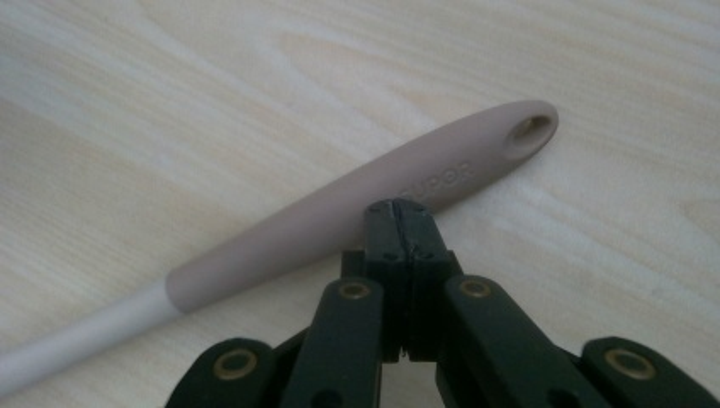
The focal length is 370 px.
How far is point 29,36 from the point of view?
0.154 meters

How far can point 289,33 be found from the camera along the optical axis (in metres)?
0.140

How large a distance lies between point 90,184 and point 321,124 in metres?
0.095

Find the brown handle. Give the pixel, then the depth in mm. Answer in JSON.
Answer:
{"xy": [374, 199], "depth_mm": 95}

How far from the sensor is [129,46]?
14.8cm

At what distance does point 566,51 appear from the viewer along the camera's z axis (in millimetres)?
127

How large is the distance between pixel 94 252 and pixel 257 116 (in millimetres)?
82

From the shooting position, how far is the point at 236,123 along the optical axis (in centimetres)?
13.9

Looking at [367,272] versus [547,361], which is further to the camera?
[367,272]

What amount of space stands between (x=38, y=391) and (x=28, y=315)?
29 mm

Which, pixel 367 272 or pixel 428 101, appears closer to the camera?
pixel 367 272

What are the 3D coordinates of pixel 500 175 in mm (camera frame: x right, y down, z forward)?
(46, -9, 121)

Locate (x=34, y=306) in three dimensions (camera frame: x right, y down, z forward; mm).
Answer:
(-126, 40, 142)

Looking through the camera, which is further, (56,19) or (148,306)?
(56,19)

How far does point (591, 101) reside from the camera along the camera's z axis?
0.124 metres

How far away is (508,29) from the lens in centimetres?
13.0

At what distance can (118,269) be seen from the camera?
140mm
